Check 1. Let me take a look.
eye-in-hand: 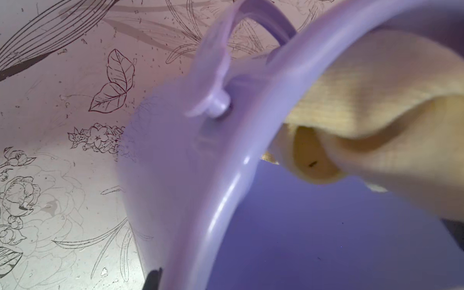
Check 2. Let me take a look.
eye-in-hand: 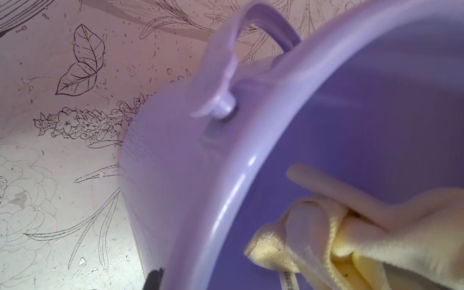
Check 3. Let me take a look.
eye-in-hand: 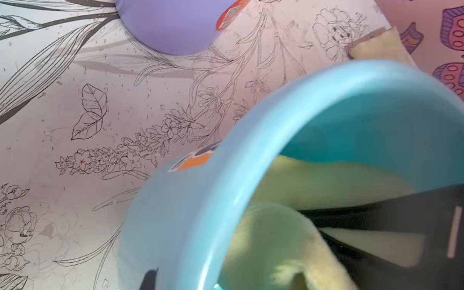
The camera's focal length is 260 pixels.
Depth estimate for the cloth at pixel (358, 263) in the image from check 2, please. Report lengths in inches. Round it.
7 inches or so.
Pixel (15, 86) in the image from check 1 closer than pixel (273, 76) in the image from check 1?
no
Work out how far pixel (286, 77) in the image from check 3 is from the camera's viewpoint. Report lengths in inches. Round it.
16 inches, roughly.
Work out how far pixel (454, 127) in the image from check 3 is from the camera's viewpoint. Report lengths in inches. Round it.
Somewhere near 5 inches.
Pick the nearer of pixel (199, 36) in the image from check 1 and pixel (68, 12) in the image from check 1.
Pixel (68, 12) in the image from check 1, by the look of it.
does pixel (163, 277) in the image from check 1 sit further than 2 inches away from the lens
yes
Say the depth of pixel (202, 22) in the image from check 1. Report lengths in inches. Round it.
Around 12 inches.
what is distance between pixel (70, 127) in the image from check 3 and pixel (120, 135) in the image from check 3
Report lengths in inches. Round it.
About 2 inches, straight-line.
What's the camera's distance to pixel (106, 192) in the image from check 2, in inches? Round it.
Close to 9 inches.
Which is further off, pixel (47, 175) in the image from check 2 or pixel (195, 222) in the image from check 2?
It would be pixel (47, 175) in the image from check 2.
